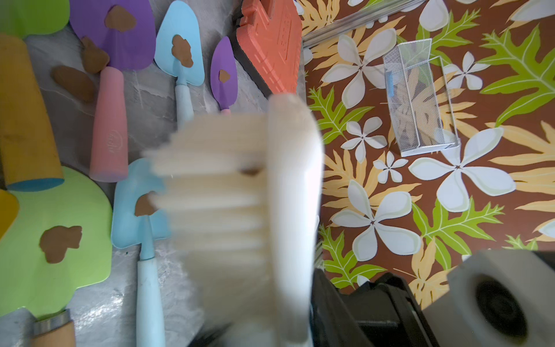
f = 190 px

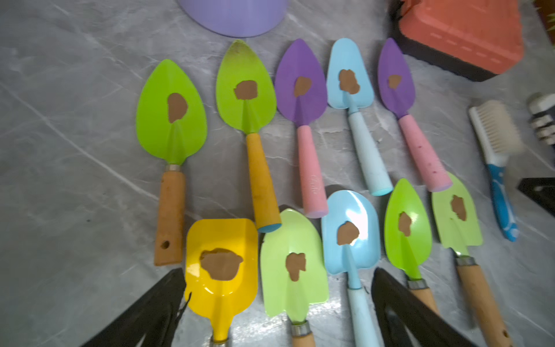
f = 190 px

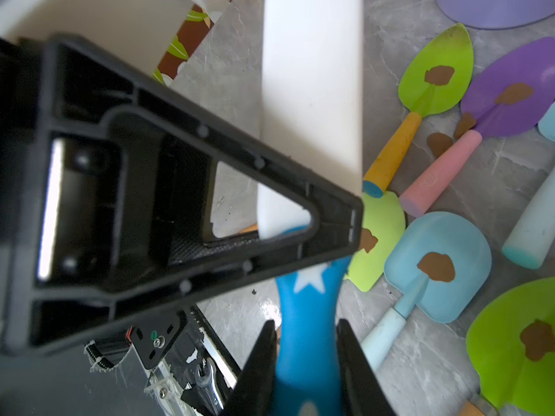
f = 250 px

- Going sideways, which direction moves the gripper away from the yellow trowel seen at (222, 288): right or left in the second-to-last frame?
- Right.
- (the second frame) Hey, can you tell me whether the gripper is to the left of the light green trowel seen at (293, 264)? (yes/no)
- Yes.
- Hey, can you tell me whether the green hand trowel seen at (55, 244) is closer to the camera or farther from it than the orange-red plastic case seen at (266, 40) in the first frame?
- Closer.
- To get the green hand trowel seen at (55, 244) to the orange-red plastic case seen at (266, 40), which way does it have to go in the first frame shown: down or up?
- Up.
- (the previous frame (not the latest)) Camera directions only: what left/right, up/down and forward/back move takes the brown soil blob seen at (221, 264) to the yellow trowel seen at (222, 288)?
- Right 1 mm, down 22 mm, forward 0 mm.
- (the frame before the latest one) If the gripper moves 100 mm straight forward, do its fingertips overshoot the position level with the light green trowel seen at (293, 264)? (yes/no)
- Yes.
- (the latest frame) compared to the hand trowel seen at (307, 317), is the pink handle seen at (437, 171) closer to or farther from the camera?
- Farther.
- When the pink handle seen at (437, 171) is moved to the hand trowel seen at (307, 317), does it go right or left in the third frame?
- Left.
